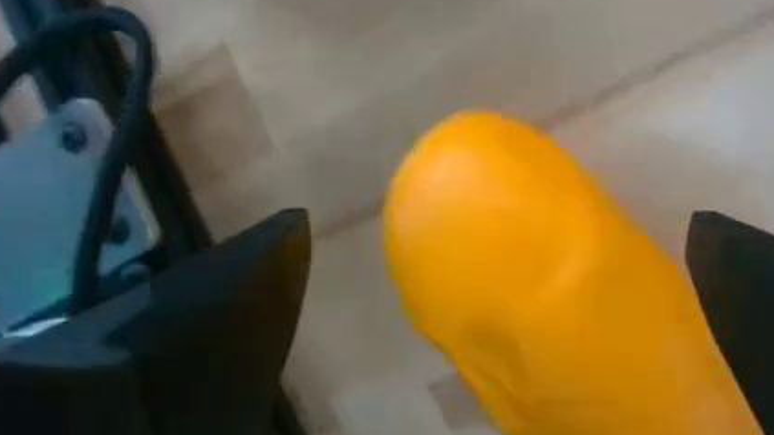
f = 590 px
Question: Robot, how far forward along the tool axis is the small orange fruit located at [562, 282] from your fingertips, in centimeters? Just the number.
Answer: 1.7

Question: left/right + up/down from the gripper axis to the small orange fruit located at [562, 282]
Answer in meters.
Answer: 0.016 to the right, 0.022 down

